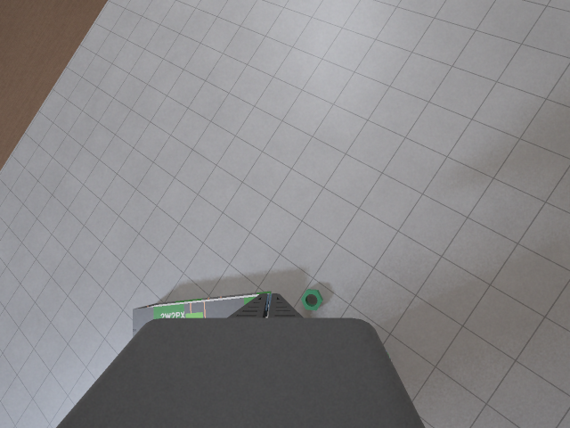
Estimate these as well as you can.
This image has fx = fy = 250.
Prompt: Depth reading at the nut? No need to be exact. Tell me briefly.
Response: 26 centimetres or so.

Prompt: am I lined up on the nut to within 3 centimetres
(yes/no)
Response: No

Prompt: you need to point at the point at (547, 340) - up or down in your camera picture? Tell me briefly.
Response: Move the hand down.

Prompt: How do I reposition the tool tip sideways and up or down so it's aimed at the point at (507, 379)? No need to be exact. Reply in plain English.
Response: Needs 20 centimetres right and 10 centimetres down to point at the point at (507, 379).

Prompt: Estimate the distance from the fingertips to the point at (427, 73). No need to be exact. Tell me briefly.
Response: roughly 29 centimetres

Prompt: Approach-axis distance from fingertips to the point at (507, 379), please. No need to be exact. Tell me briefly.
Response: It's 3 centimetres.

